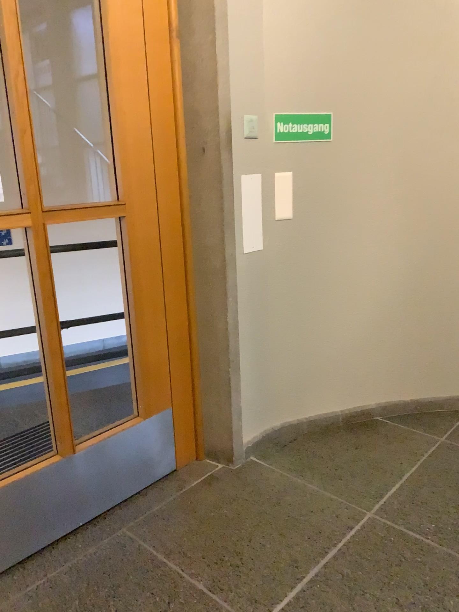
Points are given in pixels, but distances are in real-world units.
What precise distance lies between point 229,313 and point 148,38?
111cm

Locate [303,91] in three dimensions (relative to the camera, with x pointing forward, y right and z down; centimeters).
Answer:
(223, 33, -91)

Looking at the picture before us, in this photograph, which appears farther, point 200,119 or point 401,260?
point 401,260

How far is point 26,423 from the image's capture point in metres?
2.85

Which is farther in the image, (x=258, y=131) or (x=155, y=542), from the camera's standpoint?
(x=258, y=131)

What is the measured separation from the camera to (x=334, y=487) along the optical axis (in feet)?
7.10

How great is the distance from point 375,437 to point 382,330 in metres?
0.55

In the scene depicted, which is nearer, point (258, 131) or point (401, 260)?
point (258, 131)

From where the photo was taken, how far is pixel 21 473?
5.68 ft

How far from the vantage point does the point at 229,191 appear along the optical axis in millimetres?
2094

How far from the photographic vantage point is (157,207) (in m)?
2.05

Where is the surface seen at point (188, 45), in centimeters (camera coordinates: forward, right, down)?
(192, -15, -96)

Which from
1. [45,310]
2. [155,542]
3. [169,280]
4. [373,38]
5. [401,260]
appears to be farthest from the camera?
[401,260]

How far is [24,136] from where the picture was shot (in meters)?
1.65

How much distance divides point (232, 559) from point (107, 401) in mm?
1433

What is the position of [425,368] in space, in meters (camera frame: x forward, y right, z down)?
(2.75, 1.06, 0.37)

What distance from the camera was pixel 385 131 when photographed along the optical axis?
2393 mm

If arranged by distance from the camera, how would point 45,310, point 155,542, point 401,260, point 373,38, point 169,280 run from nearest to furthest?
point 45,310 < point 155,542 < point 169,280 < point 373,38 < point 401,260

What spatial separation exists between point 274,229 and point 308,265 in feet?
0.84

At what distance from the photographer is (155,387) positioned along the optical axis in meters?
2.19

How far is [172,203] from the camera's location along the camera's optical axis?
2088 mm

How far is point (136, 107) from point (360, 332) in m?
1.54

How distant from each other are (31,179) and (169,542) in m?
1.38
